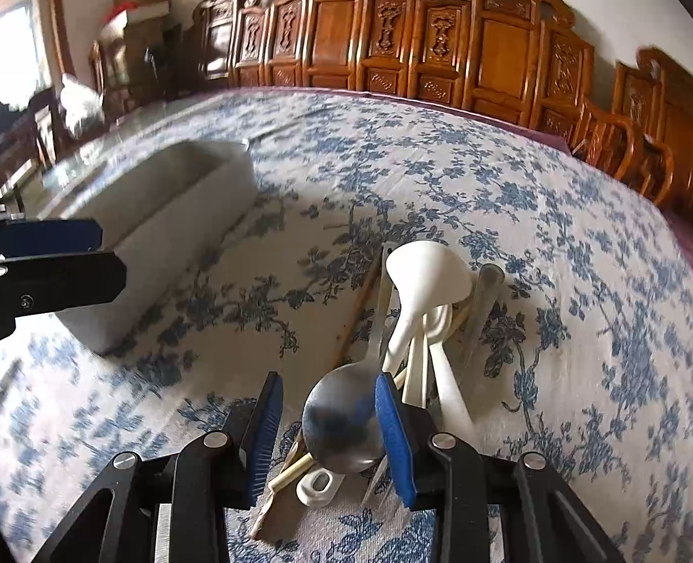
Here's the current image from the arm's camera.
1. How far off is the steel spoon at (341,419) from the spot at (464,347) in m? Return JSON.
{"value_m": 0.086}
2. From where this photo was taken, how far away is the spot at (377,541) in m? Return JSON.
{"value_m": 0.097}
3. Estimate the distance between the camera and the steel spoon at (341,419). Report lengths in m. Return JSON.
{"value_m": 0.120}
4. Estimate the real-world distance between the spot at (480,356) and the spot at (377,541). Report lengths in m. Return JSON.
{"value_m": 0.113}
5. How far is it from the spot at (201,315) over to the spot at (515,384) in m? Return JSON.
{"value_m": 0.195}
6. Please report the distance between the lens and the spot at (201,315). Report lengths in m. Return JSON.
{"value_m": 0.180}
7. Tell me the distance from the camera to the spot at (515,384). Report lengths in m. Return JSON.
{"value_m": 0.149}
